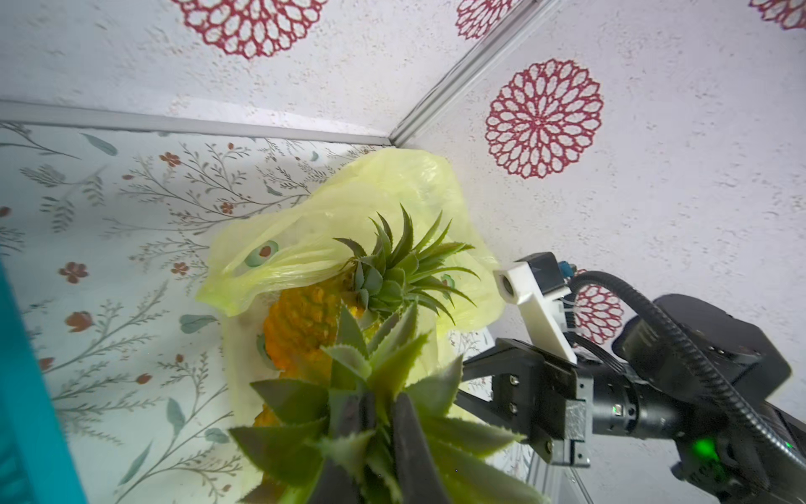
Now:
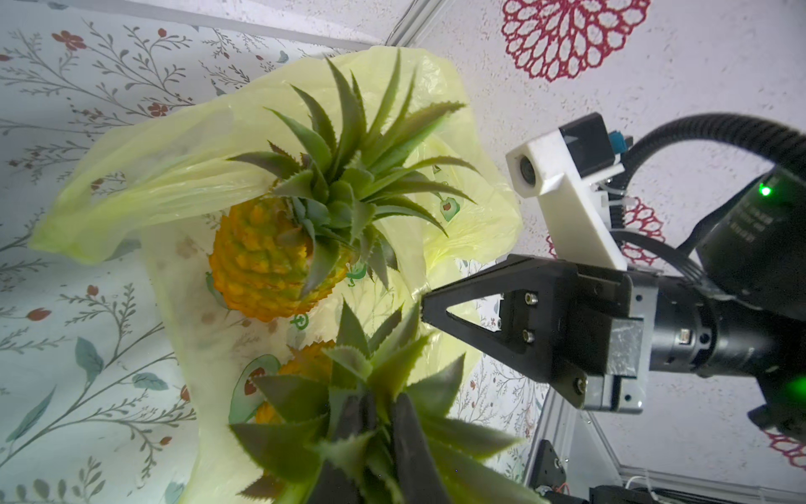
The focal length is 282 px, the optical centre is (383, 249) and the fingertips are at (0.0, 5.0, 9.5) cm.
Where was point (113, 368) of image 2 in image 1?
[191, 424]
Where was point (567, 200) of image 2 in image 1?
[535, 310]
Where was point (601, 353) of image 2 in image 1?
[561, 423]
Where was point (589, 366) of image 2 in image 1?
[554, 432]
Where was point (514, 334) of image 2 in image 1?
[503, 406]
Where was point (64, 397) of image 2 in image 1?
[158, 448]
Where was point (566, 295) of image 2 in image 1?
[537, 379]
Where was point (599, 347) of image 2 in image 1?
[559, 419]
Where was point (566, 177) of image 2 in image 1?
[533, 295]
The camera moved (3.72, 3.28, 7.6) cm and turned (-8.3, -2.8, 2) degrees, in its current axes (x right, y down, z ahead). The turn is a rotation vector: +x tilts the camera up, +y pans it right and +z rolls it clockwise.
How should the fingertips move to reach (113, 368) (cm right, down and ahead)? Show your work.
Match in image 1: (191, 424)
Lens distortion: small
Without the rotation = (191, 424) rotated by (8.3, 2.8, -2) degrees = (228, 373)
Parallax in x = 228 - 113 = 115 px
Pixels from centre = 228 - 383 = -155 px
Depth = (focal length * move right - pixels from centre * move ahead) / parallax = (282 * 3.72 - (-155) * 7.6) / 115 = (1049.04 - (-1178)) / 115 = 2227.04 / 115 = 19.4 cm
Right of the camera ≈ -18.6 cm
Down from the camera ≈ 7.7 cm
From the fingertips = (right, down, depth) - fingertips = (-18.6, 7.7, 19.4) - (0.0, 5.0, 9.5) = (-18.6, 2.7, 9.9) cm
Is that point where the fingertips would close? no
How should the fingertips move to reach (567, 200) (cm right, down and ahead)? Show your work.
Match in image 1: (535, 310)
Lens distortion: small, but non-square pixels can throw off triangulation
Depth by eye ≈ 16.6 cm
Right of the camera ≈ 10.9 cm
Down from the camera ≈ -2.7 cm
From the fingertips = (right, down, depth) - fingertips = (10.9, -2.7, 16.6) - (0.0, 5.0, 9.5) = (10.9, -7.7, 7.1) cm
Is that point where the fingertips would close? no
